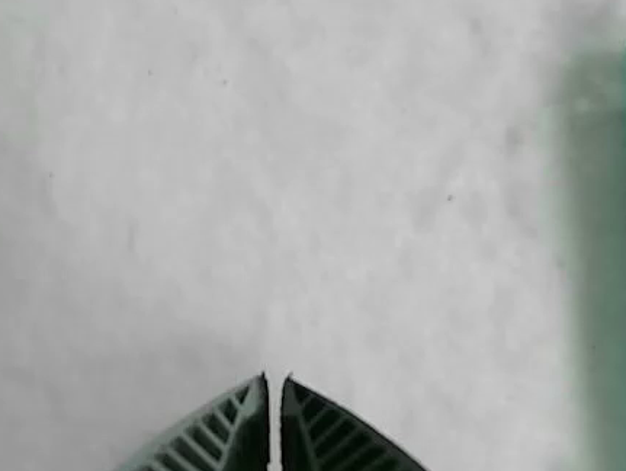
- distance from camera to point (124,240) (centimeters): 19.2
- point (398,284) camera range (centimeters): 18.5
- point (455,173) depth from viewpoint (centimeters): 19.2
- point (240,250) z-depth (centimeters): 19.0
